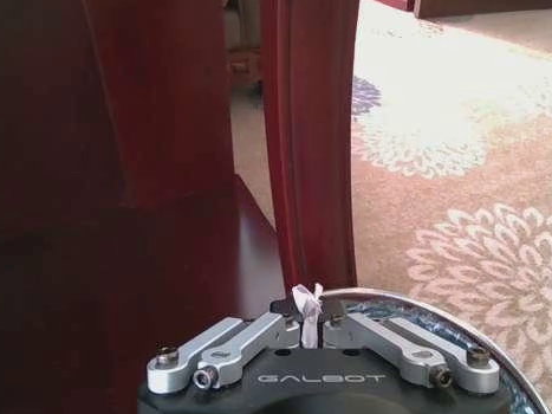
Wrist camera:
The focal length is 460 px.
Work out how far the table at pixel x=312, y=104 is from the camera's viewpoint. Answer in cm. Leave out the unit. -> 38.7
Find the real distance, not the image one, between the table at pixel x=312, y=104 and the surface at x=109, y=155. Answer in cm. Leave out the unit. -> 44.2
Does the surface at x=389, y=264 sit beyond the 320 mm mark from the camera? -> yep
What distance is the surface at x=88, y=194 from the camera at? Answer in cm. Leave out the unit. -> 73.8
